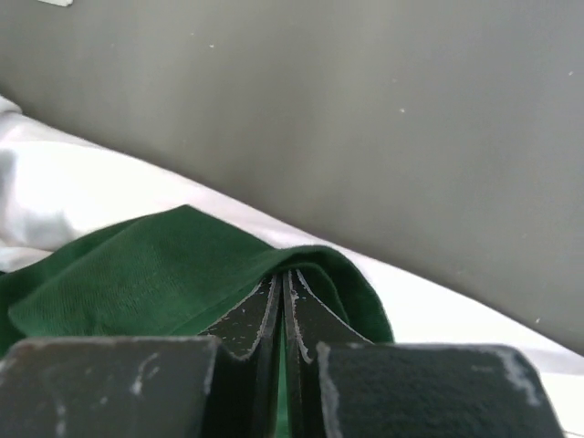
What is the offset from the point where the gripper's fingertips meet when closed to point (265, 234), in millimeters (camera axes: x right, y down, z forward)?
(-9, -14, 21)

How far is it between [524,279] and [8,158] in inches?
10.74

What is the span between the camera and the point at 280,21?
19.0 centimetres

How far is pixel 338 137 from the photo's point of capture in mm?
186

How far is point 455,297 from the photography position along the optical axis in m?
0.171

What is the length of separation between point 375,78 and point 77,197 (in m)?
0.165

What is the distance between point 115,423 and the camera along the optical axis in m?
0.027

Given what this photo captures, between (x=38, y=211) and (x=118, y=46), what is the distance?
107 mm

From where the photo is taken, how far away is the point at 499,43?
0.167 meters

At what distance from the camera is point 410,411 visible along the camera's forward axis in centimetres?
2.9

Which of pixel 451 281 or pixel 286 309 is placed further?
pixel 451 281

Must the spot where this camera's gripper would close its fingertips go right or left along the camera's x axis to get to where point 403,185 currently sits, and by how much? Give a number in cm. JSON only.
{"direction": "right", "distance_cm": 6.0}

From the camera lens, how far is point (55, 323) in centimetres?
14.7

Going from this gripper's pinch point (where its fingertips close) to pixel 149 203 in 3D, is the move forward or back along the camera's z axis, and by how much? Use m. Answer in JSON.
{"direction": "forward", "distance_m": 0.031}

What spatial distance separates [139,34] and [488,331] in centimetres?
24.8

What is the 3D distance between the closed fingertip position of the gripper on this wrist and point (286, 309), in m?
0.054

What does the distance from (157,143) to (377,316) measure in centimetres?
15.5

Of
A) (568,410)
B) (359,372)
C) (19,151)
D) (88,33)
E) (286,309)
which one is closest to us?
(359,372)

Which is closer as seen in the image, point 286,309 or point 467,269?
point 286,309

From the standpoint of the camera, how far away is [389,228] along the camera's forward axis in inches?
7.21

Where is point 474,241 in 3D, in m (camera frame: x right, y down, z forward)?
(0.090, 0.009, 0.174)

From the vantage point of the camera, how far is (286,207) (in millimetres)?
194

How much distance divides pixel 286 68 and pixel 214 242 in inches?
4.01

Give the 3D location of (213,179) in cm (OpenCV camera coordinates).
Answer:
(-4.4, -2.4, 20.3)

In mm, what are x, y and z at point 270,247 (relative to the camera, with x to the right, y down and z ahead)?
(-9, 11, 158)

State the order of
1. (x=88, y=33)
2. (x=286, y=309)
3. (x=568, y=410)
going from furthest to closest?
(x=88, y=33)
(x=568, y=410)
(x=286, y=309)

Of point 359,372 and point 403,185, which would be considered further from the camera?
point 403,185
